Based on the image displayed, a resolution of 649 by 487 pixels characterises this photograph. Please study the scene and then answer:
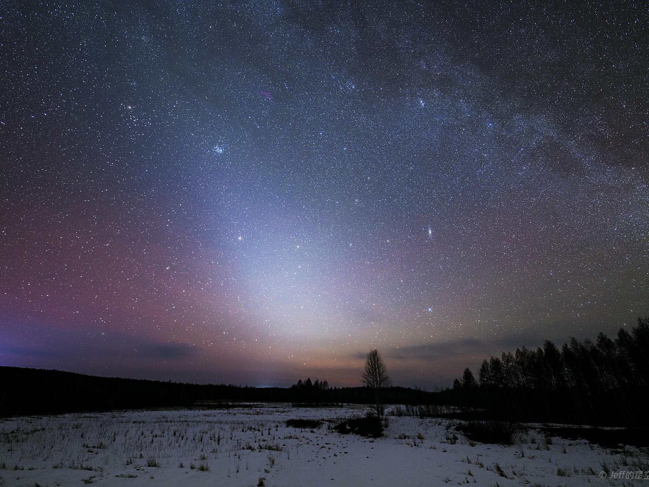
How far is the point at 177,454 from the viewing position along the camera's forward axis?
13.9 m

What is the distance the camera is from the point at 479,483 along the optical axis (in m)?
10.1

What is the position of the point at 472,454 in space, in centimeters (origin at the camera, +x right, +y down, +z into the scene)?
(908, 1320, 1657)

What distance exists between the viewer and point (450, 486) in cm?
966

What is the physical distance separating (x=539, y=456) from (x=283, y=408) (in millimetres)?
66604

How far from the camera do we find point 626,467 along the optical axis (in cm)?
1328

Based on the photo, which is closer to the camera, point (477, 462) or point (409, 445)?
point (477, 462)

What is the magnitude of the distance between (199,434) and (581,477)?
78.4 feet

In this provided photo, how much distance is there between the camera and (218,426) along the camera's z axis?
2756cm

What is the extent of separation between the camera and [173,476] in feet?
31.9

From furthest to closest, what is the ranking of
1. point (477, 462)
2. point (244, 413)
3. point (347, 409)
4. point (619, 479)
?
1. point (347, 409)
2. point (244, 413)
3. point (477, 462)
4. point (619, 479)

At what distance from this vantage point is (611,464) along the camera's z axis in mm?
14176

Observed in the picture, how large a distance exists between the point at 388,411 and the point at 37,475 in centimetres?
5999

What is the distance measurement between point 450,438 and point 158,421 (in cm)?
3453

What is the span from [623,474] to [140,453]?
22.7 m

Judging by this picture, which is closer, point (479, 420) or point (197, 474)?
point (197, 474)

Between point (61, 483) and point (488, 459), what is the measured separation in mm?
19571

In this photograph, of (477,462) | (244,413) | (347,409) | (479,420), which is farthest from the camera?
(347,409)

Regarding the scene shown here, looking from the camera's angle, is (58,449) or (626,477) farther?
(58,449)

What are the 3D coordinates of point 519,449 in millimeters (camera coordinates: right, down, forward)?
(13421, 14468, 18719)

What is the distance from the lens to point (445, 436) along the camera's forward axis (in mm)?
23841

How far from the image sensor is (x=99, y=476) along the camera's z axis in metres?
9.47

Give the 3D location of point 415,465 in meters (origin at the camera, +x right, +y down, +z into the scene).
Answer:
(4.44, 11.10, 13.19)
